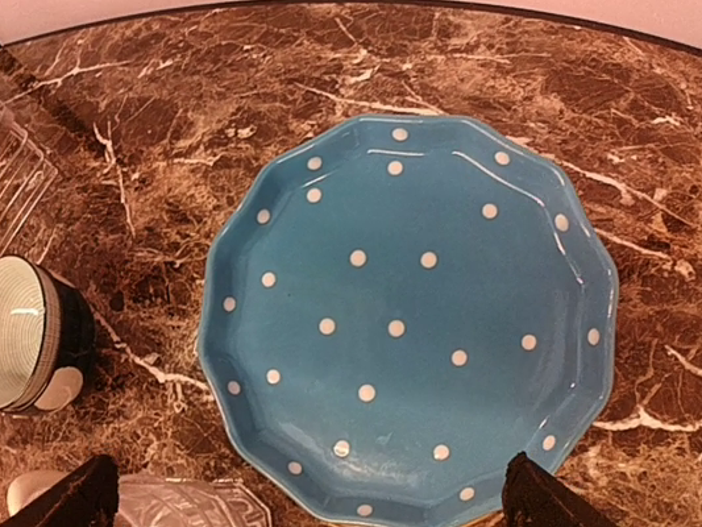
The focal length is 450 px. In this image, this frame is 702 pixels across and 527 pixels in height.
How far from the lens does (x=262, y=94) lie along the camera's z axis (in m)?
0.37

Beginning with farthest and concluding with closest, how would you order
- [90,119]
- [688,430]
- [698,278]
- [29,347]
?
[90,119], [29,347], [698,278], [688,430]

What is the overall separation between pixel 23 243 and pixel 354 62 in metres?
0.37

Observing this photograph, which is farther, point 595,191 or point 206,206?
point 206,206

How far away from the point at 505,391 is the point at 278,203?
0.468 feet

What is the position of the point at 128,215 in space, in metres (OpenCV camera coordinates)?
(-0.188, -0.041, 0.350)

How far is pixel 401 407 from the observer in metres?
0.20

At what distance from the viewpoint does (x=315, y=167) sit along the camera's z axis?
0.22 m

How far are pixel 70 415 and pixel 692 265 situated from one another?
18.46 inches

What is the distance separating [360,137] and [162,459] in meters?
0.24

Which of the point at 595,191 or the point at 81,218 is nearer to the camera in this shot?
the point at 595,191

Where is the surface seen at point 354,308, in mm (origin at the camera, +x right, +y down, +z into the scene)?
(2, 21, 213)

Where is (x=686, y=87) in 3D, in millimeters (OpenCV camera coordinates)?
(291, -147, 294)

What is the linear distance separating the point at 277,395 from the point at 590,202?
0.24 metres

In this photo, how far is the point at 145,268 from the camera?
0.33 m

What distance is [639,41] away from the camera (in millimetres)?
317

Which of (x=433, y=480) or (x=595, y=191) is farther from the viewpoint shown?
(x=595, y=191)

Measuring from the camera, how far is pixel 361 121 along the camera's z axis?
21.2 centimetres

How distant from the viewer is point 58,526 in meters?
0.06

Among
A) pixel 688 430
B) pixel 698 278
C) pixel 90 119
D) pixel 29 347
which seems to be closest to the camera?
pixel 688 430

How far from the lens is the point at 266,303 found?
220 mm

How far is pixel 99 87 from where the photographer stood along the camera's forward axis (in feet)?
1.41

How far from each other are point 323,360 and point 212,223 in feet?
0.55
